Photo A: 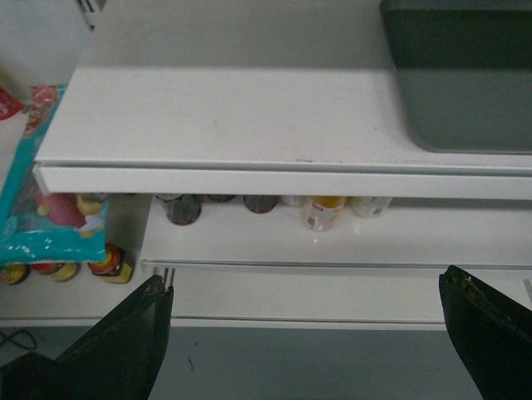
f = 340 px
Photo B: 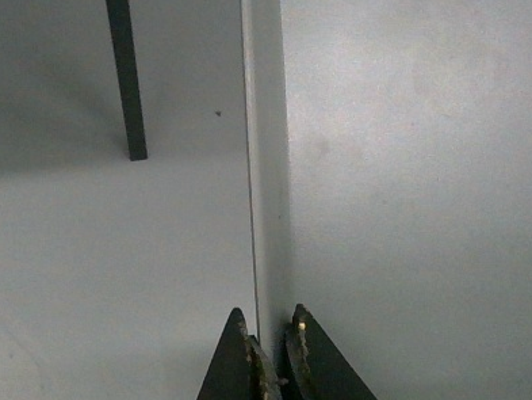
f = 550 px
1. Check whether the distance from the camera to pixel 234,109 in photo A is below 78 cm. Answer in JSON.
{"estimate": true}
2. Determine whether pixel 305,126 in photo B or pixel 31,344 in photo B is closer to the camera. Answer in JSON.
{"estimate": "pixel 305,126 in photo B"}
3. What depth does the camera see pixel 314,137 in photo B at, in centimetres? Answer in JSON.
{"estimate_cm": 11.6}
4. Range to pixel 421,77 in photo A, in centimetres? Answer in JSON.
{"estimate_cm": 36.2}
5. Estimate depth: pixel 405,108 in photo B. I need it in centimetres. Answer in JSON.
{"estimate_cm": 11.9}
